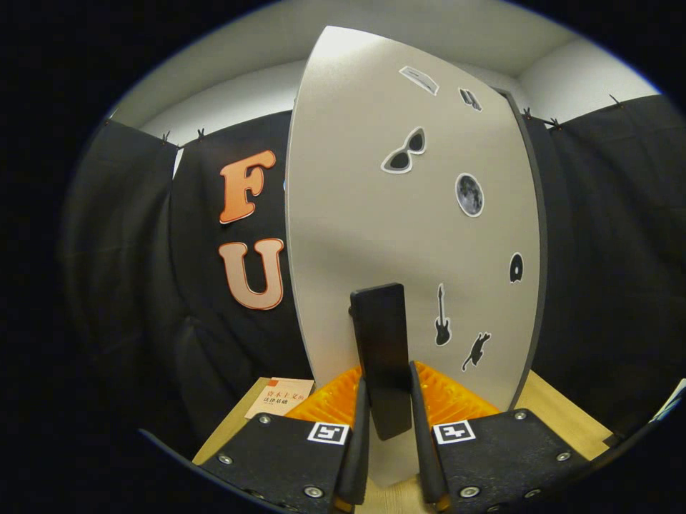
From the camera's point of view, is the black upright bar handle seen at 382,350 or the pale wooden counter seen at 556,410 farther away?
The pale wooden counter
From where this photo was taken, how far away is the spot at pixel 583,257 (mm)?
Around 570 mm
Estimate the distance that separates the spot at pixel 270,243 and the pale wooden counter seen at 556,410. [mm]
Around 1056 mm
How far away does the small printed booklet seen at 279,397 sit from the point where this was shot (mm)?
Around 555 mm
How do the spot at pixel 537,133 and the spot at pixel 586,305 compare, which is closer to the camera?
The spot at pixel 586,305
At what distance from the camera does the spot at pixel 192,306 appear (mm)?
Around 836 mm
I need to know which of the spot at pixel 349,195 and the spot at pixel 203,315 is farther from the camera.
The spot at pixel 203,315
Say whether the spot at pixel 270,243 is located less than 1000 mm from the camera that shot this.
Yes
